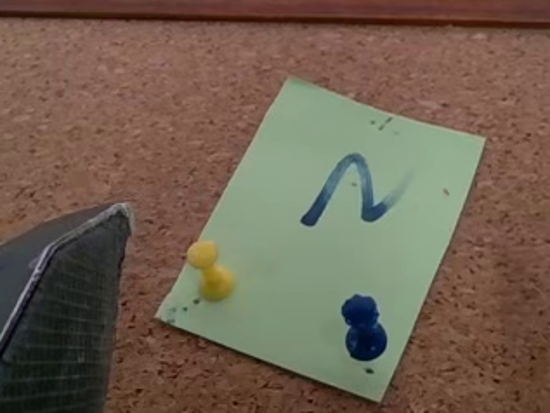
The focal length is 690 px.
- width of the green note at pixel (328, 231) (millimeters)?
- 52 millimeters
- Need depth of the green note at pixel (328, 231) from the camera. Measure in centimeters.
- 15 centimeters
